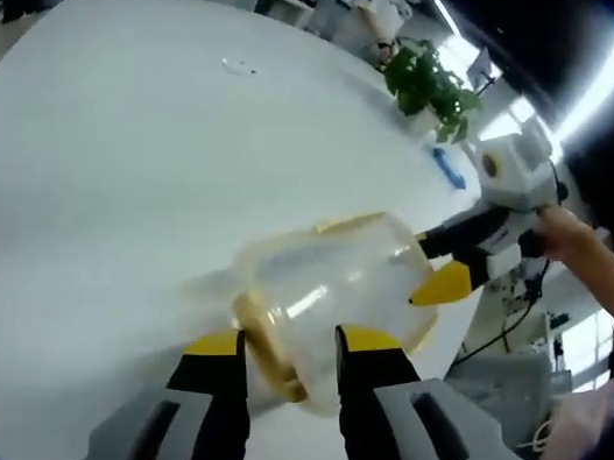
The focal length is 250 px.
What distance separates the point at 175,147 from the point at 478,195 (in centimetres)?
132.3

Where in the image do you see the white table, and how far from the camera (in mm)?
(120, 168), 169 mm

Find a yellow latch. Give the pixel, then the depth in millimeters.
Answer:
(265, 346), 109 millimeters

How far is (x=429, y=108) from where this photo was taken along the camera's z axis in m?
0.63

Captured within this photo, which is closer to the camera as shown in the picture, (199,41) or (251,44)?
(199,41)

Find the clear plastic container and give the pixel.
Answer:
(341, 285)

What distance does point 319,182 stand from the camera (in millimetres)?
313

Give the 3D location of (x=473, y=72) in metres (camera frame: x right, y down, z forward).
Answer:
(1.507, -1.334, 1.463)

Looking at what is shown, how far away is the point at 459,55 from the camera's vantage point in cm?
357.0

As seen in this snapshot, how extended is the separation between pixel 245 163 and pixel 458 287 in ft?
0.79

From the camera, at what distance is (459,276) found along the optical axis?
16.4 centimetres

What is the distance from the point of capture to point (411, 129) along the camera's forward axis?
2.267ft

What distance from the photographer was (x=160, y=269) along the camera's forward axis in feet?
0.52

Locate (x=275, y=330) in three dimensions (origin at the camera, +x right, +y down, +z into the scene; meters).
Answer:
(-0.014, 0.048, 0.110)

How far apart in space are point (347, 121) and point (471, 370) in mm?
526

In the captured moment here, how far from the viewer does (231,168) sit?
24.3 cm

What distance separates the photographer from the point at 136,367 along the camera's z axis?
0.12 metres

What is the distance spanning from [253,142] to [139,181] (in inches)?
5.79

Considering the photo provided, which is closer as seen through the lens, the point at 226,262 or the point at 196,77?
the point at 226,262

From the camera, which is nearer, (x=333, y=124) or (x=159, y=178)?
(x=159, y=178)

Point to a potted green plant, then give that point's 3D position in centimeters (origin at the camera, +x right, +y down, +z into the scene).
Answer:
(429, 84), at (37.2, -42.0, 57.2)
